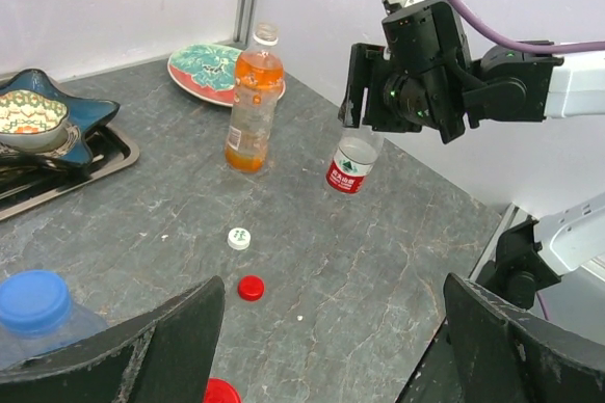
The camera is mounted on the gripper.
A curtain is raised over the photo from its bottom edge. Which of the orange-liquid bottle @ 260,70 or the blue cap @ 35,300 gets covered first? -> The blue cap.
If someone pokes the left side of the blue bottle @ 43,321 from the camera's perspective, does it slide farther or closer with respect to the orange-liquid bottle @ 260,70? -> Closer.
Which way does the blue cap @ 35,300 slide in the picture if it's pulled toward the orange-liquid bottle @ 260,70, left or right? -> Right.
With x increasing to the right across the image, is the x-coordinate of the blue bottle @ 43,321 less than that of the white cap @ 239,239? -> Yes.
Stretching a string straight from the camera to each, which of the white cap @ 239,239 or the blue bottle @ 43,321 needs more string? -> The white cap.
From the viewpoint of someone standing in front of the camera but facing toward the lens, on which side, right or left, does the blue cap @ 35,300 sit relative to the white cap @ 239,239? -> Right.
